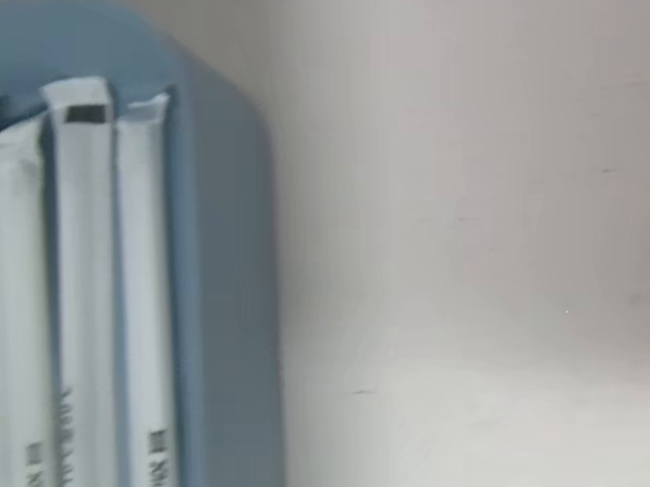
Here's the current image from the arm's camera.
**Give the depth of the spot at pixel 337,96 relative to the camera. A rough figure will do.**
177 millimetres

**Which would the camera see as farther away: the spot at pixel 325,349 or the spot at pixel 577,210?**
The spot at pixel 325,349

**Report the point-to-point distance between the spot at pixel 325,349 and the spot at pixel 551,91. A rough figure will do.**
81 millimetres

